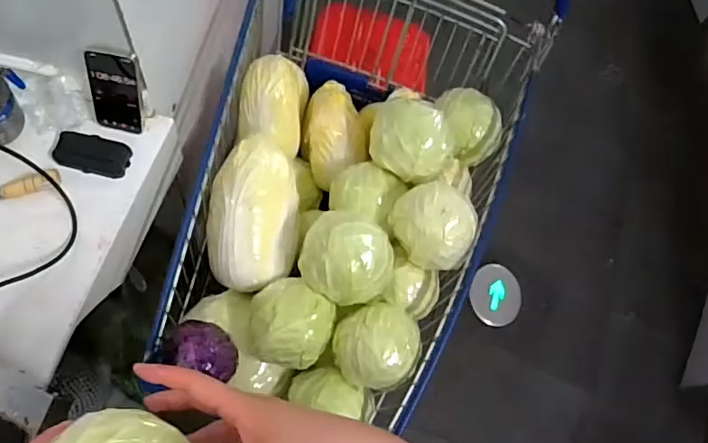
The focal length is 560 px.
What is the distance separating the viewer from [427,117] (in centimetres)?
76.2

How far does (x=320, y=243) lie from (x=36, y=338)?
0.386 metres

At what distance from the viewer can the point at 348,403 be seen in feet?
2.404

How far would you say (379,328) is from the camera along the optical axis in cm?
71.0

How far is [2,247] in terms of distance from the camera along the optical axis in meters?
0.628

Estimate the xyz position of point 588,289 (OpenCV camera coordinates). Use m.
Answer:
(0.733, 0.168, 1.595)

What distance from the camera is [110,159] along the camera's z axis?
69.9 cm

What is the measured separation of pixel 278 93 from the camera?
821 mm

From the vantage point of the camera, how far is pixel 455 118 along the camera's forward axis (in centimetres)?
83.5

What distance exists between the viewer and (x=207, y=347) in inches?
26.68

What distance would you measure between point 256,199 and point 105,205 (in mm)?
208

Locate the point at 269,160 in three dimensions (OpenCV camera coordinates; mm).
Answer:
(-117, -86, 779)

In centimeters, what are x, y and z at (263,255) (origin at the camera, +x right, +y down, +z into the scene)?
(-12.8, 4.9, 77.9)

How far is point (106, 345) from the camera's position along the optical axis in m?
1.064
